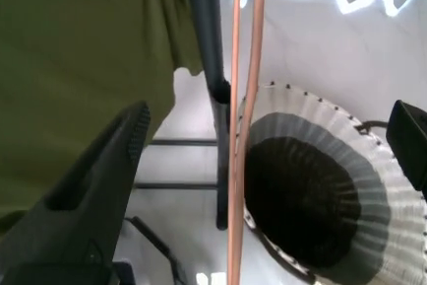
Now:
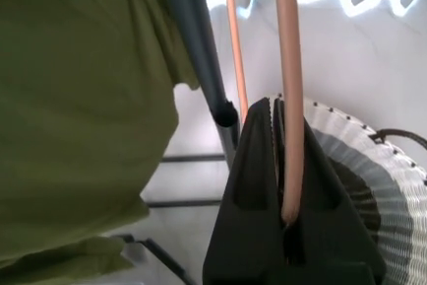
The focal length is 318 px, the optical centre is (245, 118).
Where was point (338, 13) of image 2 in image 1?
[333, 9]
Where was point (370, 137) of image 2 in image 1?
[356, 128]
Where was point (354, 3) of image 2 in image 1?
[349, 0]
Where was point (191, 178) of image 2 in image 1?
[180, 161]
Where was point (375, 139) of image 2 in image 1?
[360, 130]
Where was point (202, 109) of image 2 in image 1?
[198, 96]
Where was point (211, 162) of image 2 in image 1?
[201, 147]
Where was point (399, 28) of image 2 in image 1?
[391, 27]
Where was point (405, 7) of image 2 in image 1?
[398, 8]
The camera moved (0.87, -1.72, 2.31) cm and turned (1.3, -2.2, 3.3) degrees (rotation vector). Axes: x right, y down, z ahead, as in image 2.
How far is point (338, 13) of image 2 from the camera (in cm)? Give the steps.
Same point in image 1: (333, 9)
Lens distortion: small
Corrected for the turn = (333, 9) rotated by (-1.3, 2.2, -3.3) degrees = (339, 11)
Parallax in y = 11 − 13 = -2 px, too small to triangulate
Estimated depth ≈ 129.9 cm
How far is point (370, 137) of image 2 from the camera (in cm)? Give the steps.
Same point in image 1: (356, 128)
Lens distortion: small
Corrected for the turn = (356, 128) rotated by (-1.3, 2.2, -3.3) degrees = (371, 129)
Parallax in y = 129 − 137 = -8 px, too small to triangulate
Estimated depth ≈ 66.2 cm
